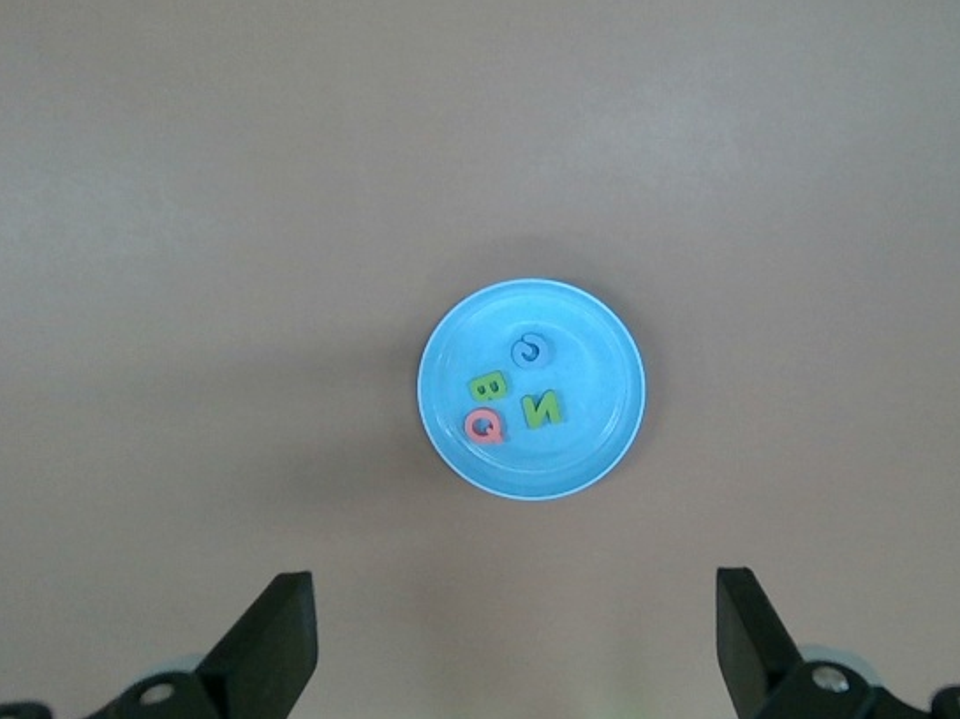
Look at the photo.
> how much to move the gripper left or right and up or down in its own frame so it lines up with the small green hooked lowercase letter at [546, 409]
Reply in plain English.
Aligning the claw with the small green hooked lowercase letter at [546, 409] in the gripper's frame takes 0.003 metres right and 0.059 metres down.
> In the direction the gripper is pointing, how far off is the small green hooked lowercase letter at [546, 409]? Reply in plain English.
The axial distance from the jaws to the small green hooked lowercase letter at [546, 409] is 0.442 metres.
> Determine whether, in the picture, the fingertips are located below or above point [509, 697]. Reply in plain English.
In the picture, the fingertips are above point [509, 697].
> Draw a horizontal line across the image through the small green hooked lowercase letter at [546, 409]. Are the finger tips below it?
Yes.
